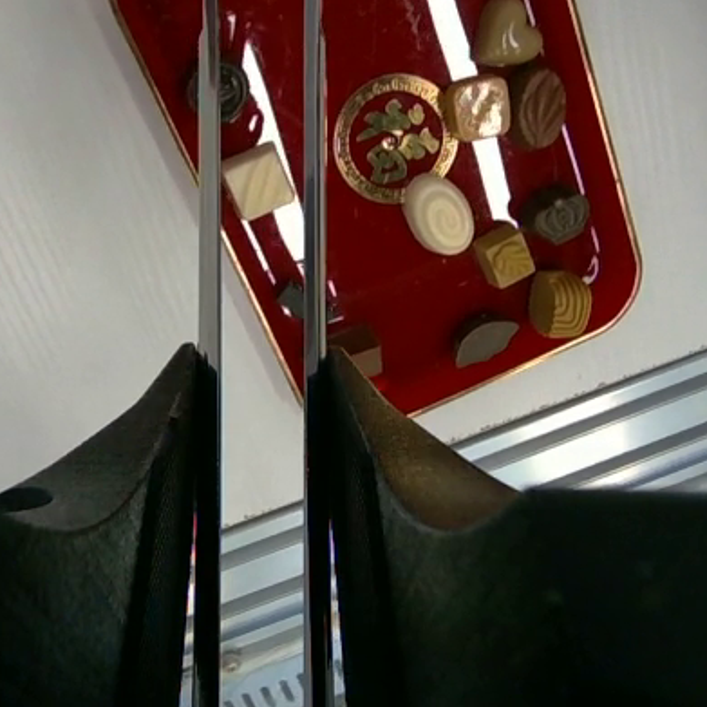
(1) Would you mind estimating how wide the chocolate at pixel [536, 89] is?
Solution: Close to 2.2 cm.
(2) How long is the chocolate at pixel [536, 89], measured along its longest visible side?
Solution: Best guess, 3.3 cm.
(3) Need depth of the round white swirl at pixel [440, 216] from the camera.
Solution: The camera is 30.5 cm from the round white swirl at pixel [440, 216].
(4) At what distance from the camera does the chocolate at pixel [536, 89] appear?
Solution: Roughly 29.3 cm from the viewpoint.
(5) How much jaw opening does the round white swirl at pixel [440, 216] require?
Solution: Looks like 2.8 cm.
